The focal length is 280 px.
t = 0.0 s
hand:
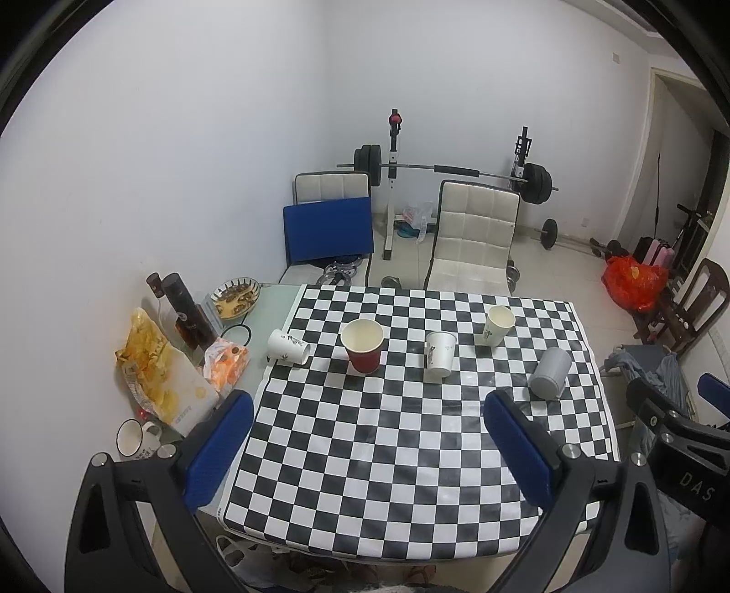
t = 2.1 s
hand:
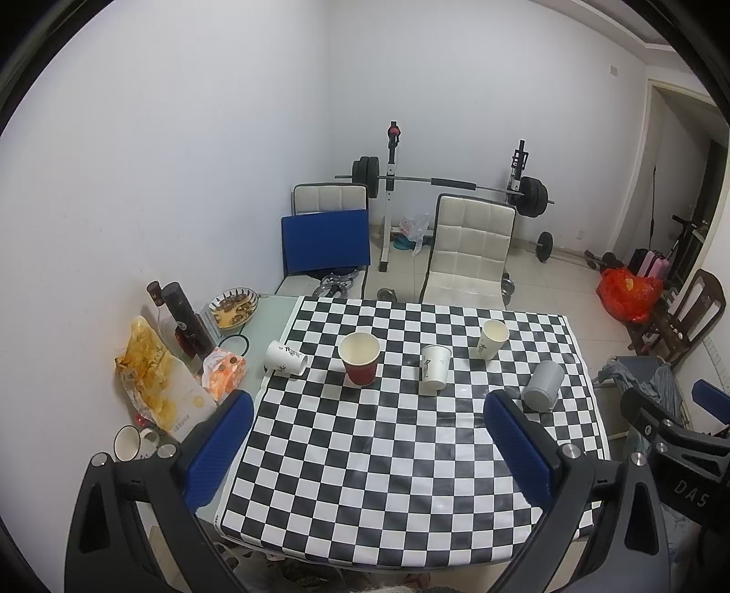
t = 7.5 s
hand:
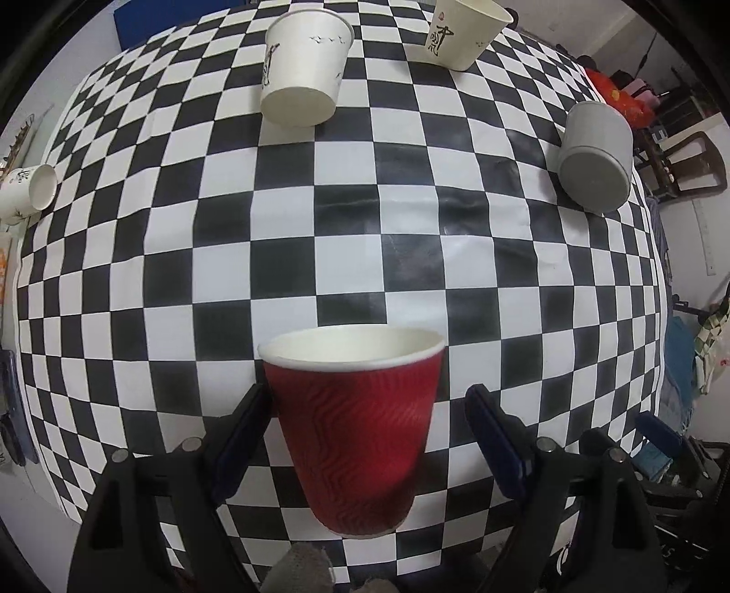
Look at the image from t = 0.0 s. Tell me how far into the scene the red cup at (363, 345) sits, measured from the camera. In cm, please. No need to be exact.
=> about 59 centimeters
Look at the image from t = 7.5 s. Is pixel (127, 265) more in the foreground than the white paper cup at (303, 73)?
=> nope
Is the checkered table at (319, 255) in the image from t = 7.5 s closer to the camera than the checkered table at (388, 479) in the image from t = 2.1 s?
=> yep
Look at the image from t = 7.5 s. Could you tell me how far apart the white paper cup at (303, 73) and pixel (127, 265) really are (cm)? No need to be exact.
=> about 19 centimeters
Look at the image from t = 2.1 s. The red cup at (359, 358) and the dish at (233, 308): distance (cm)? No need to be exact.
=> about 48 centimeters
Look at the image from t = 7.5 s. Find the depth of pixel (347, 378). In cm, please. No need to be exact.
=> about 8 centimeters
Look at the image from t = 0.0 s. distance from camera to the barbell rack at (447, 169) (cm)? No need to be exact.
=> about 181 centimeters
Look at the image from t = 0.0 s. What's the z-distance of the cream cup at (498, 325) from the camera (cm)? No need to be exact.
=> about 61 centimeters
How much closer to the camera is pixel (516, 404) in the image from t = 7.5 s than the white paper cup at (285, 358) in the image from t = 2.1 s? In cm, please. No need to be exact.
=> 44 centimeters
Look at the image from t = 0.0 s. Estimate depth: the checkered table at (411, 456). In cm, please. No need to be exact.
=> about 50 centimeters
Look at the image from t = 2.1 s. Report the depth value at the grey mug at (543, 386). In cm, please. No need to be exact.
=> about 53 centimeters
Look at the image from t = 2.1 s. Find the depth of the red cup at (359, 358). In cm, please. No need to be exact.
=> about 60 centimeters
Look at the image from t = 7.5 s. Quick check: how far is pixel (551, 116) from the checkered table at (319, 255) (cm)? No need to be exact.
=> about 32 centimeters
